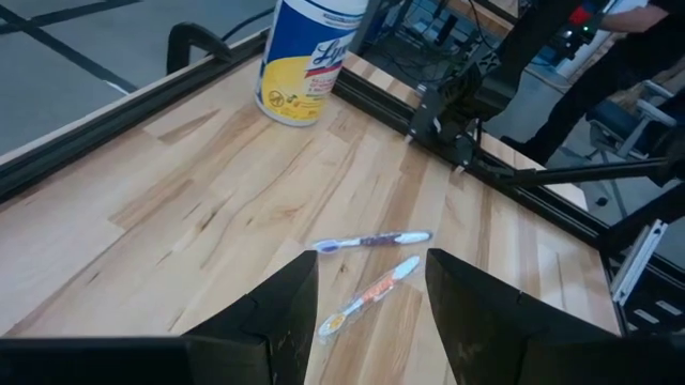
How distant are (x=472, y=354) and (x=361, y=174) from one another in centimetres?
44.4

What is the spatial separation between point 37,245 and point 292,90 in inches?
12.81

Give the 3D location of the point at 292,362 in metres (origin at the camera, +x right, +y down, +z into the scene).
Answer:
(-0.011, 0.035, 0.072)

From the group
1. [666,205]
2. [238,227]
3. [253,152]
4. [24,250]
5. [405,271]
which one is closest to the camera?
[24,250]

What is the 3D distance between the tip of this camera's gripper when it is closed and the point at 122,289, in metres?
0.283

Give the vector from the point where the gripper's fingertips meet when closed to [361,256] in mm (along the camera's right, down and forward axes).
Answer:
(10, 53, 309)

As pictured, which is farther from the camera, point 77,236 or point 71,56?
point 71,56

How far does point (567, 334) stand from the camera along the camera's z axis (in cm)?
5.7

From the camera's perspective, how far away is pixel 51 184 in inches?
13.02

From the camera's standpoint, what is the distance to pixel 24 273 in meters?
0.278

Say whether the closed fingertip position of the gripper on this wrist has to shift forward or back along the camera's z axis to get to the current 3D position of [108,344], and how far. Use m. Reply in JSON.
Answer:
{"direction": "back", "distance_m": 0.075}

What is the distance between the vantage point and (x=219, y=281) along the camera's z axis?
33.4cm

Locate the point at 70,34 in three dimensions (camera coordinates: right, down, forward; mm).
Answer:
(-1354, -796, 1690)

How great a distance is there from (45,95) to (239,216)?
1577 millimetres

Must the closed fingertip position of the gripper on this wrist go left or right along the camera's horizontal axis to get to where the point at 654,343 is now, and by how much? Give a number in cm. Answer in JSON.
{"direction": "right", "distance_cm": 2.4}

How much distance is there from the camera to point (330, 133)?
551 mm

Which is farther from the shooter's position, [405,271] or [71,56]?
[71,56]

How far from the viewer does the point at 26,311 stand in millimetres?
263

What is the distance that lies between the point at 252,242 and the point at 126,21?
2161 millimetres

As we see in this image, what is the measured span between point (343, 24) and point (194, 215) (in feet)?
0.930

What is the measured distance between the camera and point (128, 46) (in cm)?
179.6

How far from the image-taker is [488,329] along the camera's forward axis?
7.0 cm

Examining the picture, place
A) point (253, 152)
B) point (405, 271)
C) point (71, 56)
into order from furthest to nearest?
point (71, 56)
point (253, 152)
point (405, 271)

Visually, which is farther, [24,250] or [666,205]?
[666,205]

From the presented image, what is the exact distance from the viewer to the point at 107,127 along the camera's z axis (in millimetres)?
381

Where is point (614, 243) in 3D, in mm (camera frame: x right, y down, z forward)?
(485, 85, 615)

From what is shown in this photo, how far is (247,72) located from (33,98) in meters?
1.379
